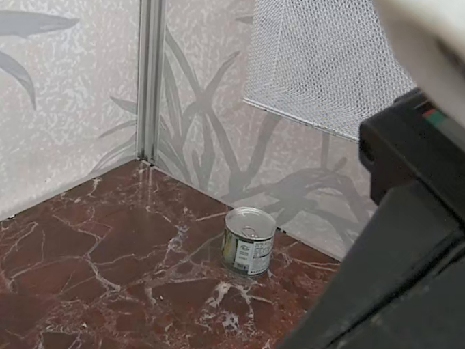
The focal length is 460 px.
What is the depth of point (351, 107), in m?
0.656
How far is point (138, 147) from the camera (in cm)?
94.4
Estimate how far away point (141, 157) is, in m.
0.948
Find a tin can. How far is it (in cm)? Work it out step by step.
Location: (248, 225)
Edge pixels: (241, 272), (253, 207)
Size in pixels = sqrt((253 - 241)**2 + (272 - 207)**2) = 66 px
Physical size ~ 9.1 cm
Depth = focal length * physical size / size in pixels = 460 * 9.1 / 66 = 63.4 cm
